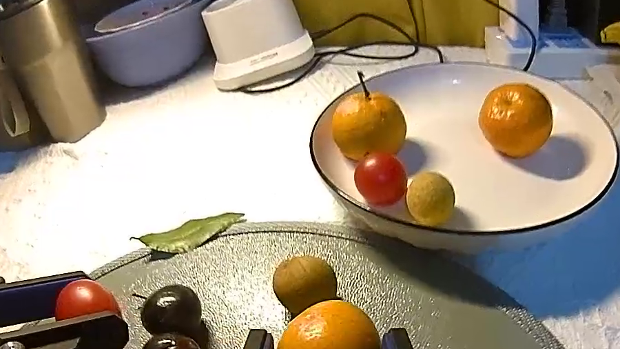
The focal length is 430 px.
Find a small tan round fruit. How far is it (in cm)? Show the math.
Position in the image: (303, 280)
Edge pixels: (275, 294), (332, 268)
Span in the image = √((332 − 275)² + (294 − 268)²) = 63 px
Real span ≈ 2.6 cm
Depth = focal length × real span ÷ span in the image = 430 × 2.6 ÷ 63 = 17.7 cm
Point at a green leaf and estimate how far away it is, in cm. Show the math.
Position in the image: (180, 240)
Edge pixels: (149, 247), (243, 219)
Span in the image = √((243 − 149)² + (247 − 219)²) = 98 px
Real span ≈ 5.7 cm
Depth = focal length × real span ÷ span in the image = 430 × 5.7 ÷ 98 = 25.0 cm
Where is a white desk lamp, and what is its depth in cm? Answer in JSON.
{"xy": [257, 34], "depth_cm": 38.6}
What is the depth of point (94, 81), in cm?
36.6
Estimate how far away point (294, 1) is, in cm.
40.5
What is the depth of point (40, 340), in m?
0.122
